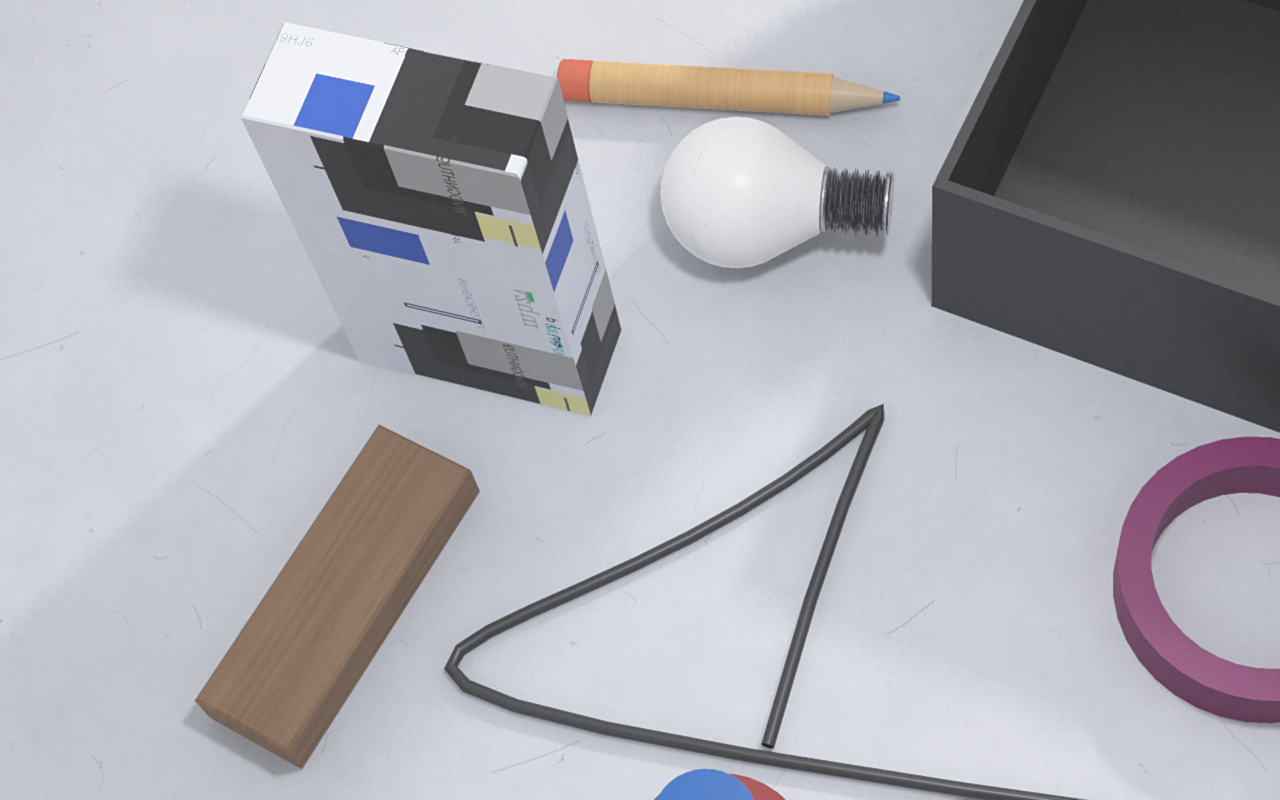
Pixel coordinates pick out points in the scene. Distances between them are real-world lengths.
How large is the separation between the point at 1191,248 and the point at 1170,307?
0.278 feet

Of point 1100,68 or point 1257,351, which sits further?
point 1100,68

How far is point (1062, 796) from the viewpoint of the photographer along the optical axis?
30.49 inches

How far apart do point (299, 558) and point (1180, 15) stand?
41.4 cm

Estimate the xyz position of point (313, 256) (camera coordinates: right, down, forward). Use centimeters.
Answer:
(-11.8, -5.2, 81.1)

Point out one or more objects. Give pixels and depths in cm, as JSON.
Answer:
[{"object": "block", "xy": [338, 596], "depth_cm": 81.8}]

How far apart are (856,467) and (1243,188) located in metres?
0.191

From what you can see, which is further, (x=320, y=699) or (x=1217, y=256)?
(x=1217, y=256)

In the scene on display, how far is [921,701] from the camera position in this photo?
799mm

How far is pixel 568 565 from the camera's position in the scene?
838mm

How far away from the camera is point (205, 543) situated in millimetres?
858

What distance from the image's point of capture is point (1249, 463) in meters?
0.799

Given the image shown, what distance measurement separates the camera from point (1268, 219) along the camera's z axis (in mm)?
865

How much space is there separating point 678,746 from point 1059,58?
12.70 inches

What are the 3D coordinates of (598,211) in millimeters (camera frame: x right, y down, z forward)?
(-17, -76, 904)

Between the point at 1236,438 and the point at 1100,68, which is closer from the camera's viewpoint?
the point at 1236,438

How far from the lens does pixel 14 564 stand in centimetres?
86.3

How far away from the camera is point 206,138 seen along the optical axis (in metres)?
0.942
